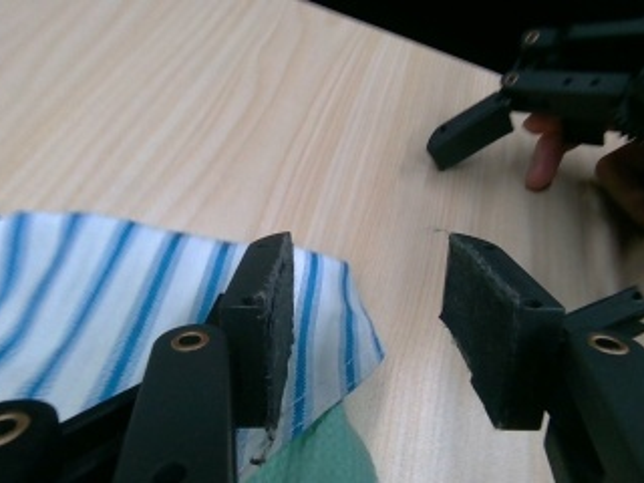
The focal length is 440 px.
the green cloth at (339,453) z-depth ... 0.137 m
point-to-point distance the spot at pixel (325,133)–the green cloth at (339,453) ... 0.146 m
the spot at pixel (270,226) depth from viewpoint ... 0.181 m
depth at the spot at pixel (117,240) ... 0.163 m
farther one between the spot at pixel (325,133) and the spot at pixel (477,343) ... the spot at pixel (325,133)
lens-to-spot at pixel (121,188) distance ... 0.177 m
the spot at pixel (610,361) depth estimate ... 0.062 m
